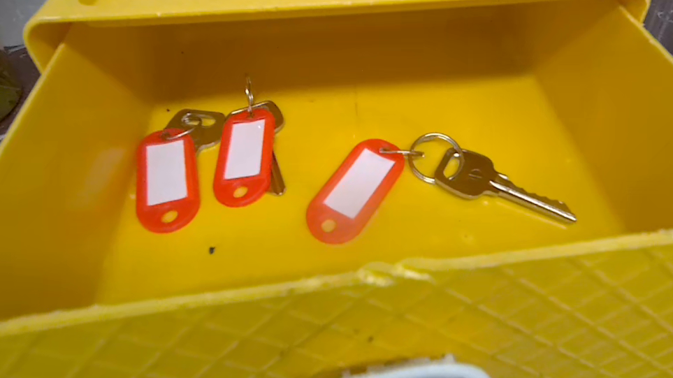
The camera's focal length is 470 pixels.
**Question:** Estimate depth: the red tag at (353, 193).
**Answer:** The camera is 16.9 centimetres from the red tag at (353, 193).

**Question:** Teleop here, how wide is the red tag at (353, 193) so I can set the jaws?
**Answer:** Approximately 2.0 centimetres.

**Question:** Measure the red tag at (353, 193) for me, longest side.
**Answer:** Somewhere around 4.6 centimetres.

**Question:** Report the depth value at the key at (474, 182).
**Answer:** It's 17.3 centimetres away.

